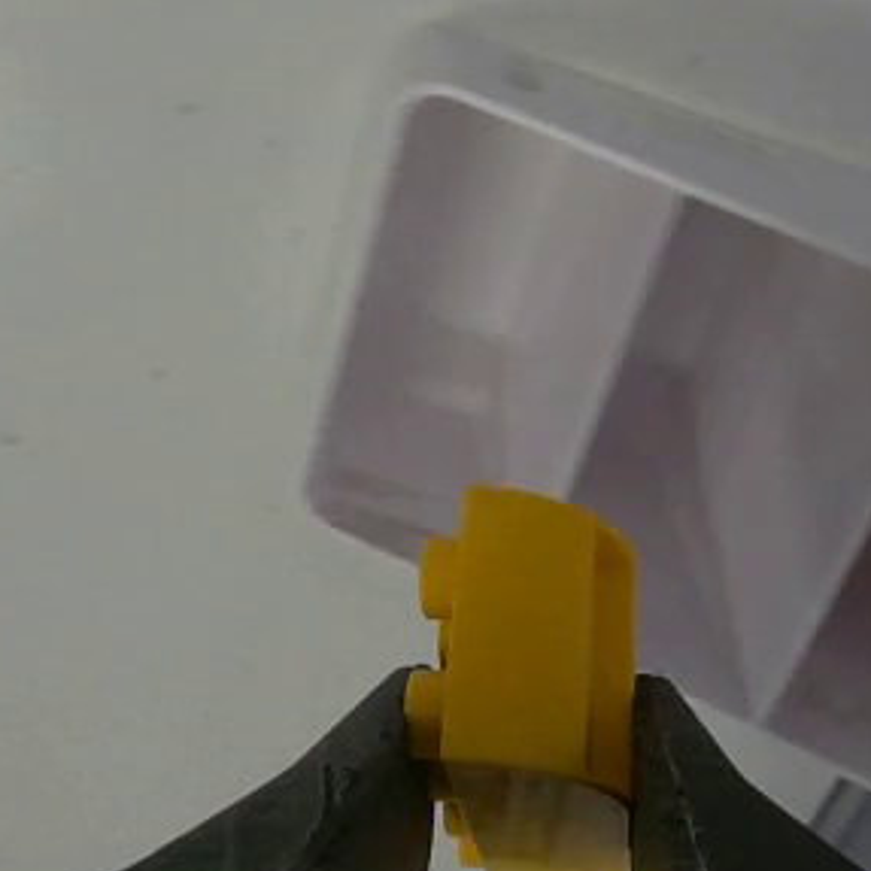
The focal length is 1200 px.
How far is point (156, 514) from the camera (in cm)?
32.5
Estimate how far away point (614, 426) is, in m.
0.323
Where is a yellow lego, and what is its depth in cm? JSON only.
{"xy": [532, 590], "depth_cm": 13.0}
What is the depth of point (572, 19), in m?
0.273
